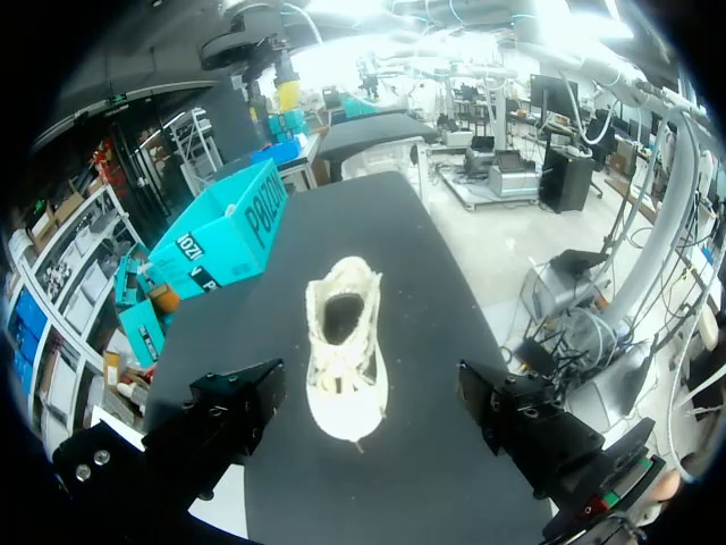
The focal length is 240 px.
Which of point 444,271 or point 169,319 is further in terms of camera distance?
point 169,319

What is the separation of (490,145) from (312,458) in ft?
8.237

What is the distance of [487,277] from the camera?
50.23 inches

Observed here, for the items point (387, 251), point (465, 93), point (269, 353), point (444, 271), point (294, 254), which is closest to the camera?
point (269, 353)

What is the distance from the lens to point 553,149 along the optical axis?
131.6 cm

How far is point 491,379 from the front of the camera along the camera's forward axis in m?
0.076

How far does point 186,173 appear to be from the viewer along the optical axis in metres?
2.714

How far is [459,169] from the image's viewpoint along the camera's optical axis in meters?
2.161

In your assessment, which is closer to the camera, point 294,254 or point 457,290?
point 457,290

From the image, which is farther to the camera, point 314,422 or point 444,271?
point 444,271

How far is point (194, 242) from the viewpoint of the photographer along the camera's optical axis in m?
0.396

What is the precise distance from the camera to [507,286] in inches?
47.24

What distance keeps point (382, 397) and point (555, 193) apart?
217.8cm

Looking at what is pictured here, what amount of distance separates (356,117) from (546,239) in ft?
7.401

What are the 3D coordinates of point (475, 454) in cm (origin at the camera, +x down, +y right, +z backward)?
(19.6, 11.9, -19.7)

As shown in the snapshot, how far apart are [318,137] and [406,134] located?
0.919 meters

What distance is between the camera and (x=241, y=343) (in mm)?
372

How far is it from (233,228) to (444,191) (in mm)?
2038

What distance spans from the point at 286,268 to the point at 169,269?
30.7 centimetres

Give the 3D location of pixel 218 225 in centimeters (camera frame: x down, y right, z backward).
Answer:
(-10.5, -29.2, -38.6)

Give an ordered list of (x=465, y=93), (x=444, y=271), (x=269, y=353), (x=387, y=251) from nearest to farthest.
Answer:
(x=269, y=353) → (x=444, y=271) → (x=387, y=251) → (x=465, y=93)

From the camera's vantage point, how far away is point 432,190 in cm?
209.7

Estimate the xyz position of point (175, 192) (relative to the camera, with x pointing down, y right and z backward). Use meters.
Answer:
(-1.400, -3.115, -2.691)
